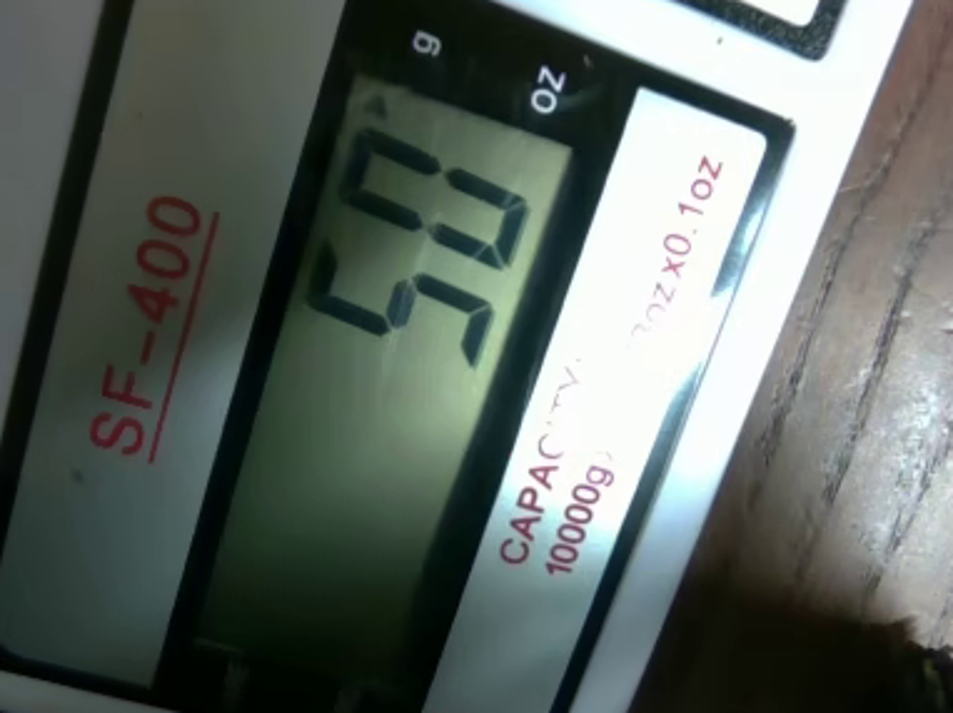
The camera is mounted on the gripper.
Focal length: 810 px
Q1. What's the span of the display seen at <442, 180> along its longest direction, in meters? Roughly is fine.
A1. approx. 0.05 meters

Q2. open gripper how much for the display seen at <442, 180>, in meters? Roughly is fine.
A2. approx. 0.02 meters

Q3. What's the as-the-crow-flies distance from the display seen at <442, 180> to the scale seen at <255, 280>, in meters? Roughly is fine.
A3. approx. 0.02 meters

